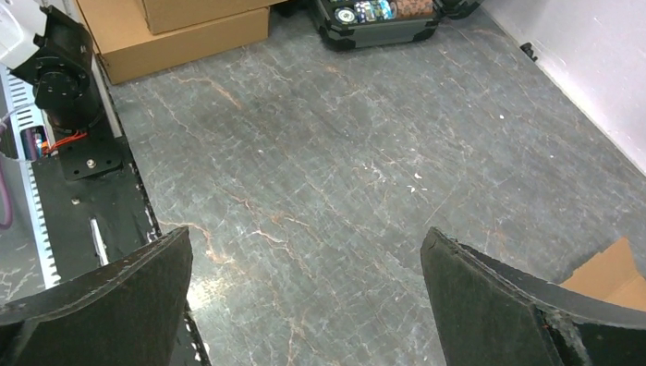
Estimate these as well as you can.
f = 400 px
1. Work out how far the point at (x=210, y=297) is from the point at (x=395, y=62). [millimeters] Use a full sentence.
The vector from the point at (x=210, y=297) to the point at (x=395, y=62) has a length of 483 mm.
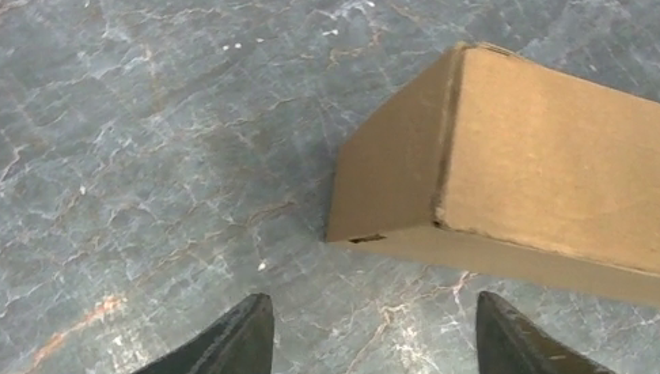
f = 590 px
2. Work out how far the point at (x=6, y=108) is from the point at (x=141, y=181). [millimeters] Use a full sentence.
The vector from the point at (x=6, y=108) to the point at (x=141, y=181) has a length of 79 mm.
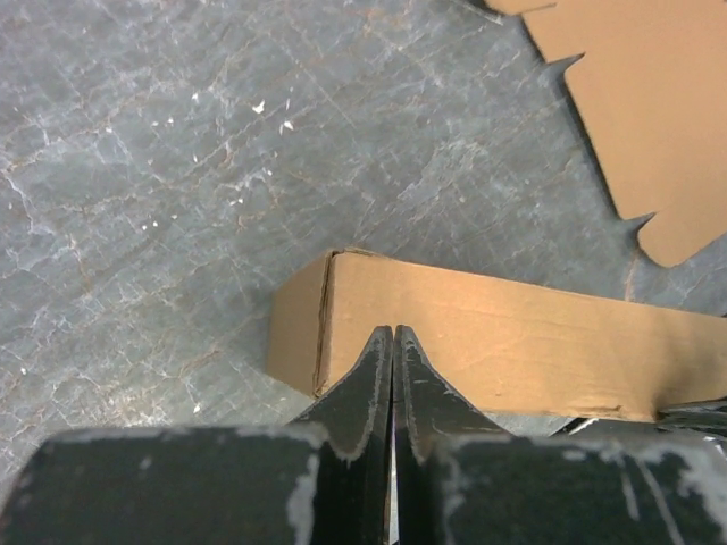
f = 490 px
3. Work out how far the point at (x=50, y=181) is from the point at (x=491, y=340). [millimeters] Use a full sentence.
The vector from the point at (x=50, y=181) to the point at (x=491, y=340) has a length of 306 mm.
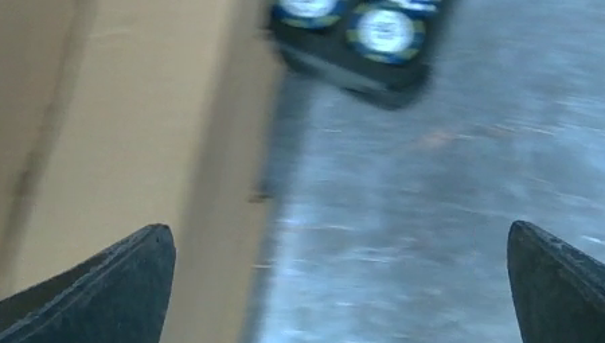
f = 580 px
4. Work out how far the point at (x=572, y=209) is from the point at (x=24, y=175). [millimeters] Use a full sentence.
The vector from the point at (x=572, y=209) to the point at (x=24, y=175) has a length of 336 mm.
